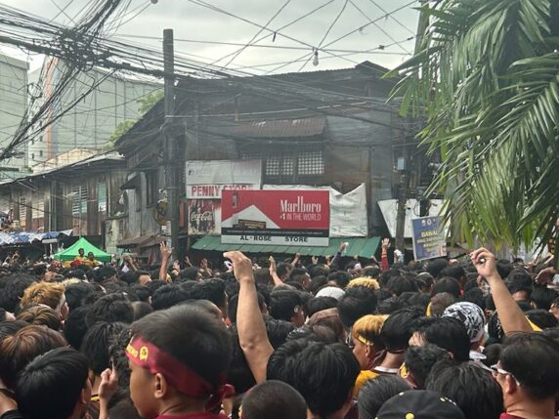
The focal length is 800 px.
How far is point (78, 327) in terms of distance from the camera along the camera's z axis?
5.61 metres

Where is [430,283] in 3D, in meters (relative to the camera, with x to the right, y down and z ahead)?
(1.84, 0.94, 10.23)

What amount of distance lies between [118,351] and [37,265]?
53.2 ft

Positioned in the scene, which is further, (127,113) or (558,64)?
(127,113)

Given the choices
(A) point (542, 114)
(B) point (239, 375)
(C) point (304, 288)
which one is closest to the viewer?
(B) point (239, 375)

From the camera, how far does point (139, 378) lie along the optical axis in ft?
7.84

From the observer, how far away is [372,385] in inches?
133

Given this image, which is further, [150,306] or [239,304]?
[150,306]

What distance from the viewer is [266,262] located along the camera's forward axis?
90.7ft

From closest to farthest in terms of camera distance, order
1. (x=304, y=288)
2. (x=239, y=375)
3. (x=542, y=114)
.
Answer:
(x=239, y=375)
(x=542, y=114)
(x=304, y=288)

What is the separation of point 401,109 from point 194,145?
2279 cm

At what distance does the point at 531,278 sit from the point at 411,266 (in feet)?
21.7

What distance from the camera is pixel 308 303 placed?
7437 mm

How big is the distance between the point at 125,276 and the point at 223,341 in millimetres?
9750

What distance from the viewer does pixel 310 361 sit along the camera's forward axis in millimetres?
3796

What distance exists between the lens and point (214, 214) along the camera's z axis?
2862 centimetres

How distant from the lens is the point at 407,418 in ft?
8.02

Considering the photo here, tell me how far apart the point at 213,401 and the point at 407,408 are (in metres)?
0.60

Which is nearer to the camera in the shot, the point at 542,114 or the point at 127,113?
the point at 542,114

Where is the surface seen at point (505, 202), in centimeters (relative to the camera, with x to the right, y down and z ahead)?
(180, -4, 681)

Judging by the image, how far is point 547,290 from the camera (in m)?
8.26

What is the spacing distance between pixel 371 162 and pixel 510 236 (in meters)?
22.0

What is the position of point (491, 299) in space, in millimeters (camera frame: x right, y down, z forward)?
(2068, 908, 8277)
